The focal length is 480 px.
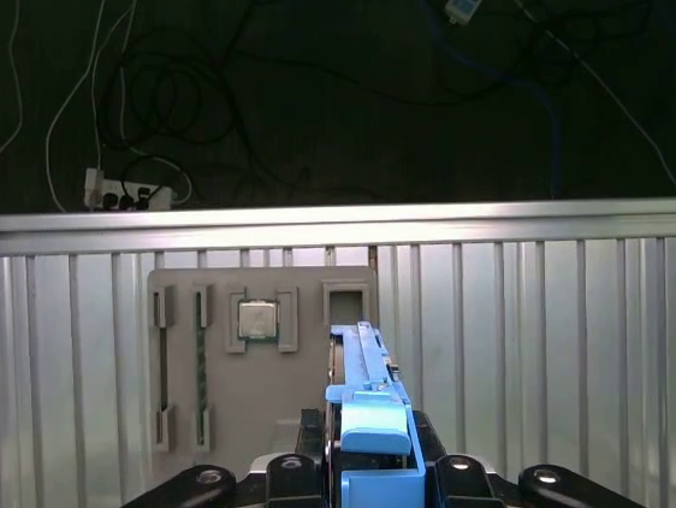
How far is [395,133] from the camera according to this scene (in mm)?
1272

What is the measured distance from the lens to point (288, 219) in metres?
0.440

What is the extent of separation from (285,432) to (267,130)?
975 mm

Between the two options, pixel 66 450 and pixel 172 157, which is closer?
pixel 66 450

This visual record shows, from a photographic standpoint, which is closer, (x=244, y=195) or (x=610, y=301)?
(x=610, y=301)

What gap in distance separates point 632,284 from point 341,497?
437 millimetres

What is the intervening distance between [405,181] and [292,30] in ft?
1.641

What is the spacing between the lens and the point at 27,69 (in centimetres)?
124.5

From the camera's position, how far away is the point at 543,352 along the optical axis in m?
0.449

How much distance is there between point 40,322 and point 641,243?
0.570m

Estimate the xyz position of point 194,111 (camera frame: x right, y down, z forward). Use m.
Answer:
(-0.381, -0.378, 1.254)

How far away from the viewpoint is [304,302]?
43.2 centimetres

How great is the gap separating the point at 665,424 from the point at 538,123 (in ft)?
3.311

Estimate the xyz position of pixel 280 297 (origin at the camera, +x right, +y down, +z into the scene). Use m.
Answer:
(-0.051, 0.039, 0.425)

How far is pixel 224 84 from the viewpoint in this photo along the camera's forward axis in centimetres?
125.3

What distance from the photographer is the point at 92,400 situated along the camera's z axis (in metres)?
0.441

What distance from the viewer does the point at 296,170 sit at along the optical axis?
4.155ft

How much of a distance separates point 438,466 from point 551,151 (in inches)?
53.03

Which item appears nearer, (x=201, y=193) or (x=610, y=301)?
(x=610, y=301)

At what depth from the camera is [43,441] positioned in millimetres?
441

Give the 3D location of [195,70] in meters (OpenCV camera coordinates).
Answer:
(-0.378, -0.486, 1.250)
